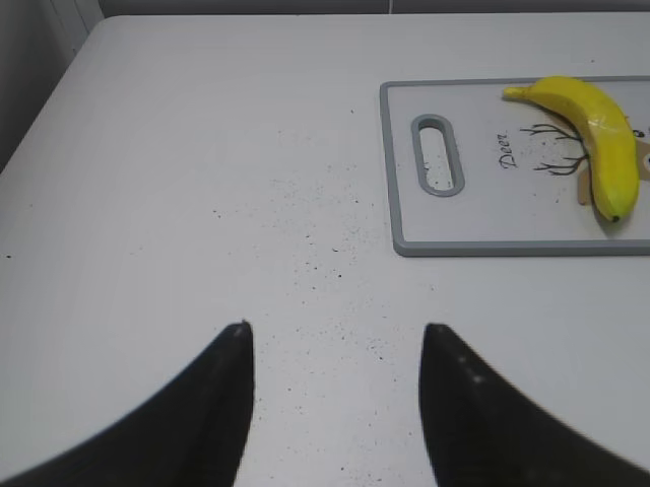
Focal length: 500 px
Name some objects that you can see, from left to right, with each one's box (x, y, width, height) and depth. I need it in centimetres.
gray cutting board: [380, 77, 270, 180], 42.7 cm
yellow banana: [504, 76, 136, 146], 43.4 cm

